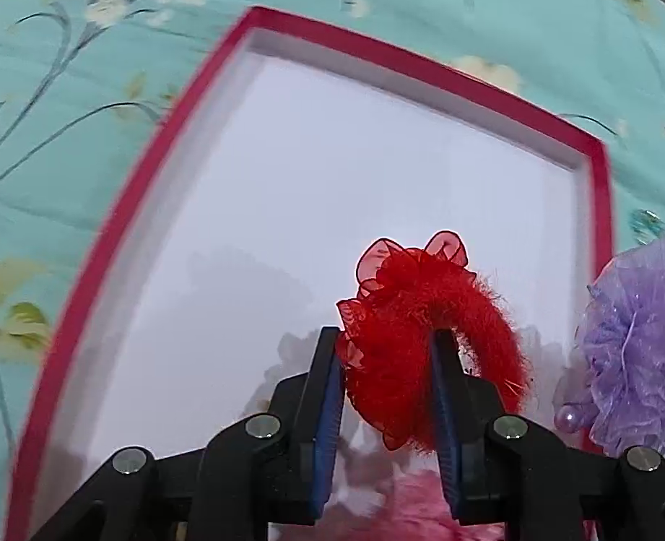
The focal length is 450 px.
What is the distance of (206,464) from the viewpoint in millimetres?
73

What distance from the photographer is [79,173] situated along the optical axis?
0.176m

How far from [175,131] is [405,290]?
11.9cm

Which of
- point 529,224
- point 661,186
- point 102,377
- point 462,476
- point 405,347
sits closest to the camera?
point 462,476

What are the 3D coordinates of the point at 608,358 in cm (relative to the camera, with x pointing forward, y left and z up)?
(12.4, -8.9, -3.1)

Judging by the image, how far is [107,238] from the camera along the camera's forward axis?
14.8cm

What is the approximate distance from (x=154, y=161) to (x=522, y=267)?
0.569 ft

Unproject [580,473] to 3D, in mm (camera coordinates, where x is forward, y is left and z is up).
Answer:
(67, -44, -39)

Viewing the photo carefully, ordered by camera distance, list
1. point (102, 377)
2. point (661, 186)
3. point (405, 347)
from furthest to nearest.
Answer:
point (661, 186) → point (102, 377) → point (405, 347)

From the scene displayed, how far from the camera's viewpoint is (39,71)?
0.603ft

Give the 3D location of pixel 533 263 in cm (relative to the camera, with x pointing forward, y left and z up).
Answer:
(20.5, -9.9, 0.2)

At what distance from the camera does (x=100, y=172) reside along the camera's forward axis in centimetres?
17.9

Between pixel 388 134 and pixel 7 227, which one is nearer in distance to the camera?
pixel 7 227

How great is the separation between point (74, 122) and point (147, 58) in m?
0.051

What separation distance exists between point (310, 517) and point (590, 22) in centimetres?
34.6

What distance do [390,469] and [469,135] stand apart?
0.171 metres

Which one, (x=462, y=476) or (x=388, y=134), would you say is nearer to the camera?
(x=462, y=476)

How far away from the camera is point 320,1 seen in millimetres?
222

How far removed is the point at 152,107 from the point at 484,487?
20.5 centimetres

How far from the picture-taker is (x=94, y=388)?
15.0 cm

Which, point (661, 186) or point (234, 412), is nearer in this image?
point (234, 412)

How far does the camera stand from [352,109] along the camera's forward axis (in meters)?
0.216

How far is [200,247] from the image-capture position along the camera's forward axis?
0.586 feet
